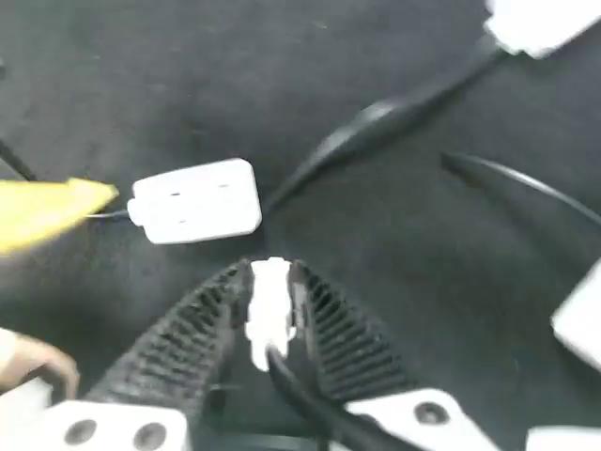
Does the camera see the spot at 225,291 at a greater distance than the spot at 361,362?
yes
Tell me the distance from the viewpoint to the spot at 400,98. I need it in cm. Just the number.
19.4
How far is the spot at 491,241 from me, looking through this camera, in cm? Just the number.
19.2
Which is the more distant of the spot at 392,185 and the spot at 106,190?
spot at 392,185
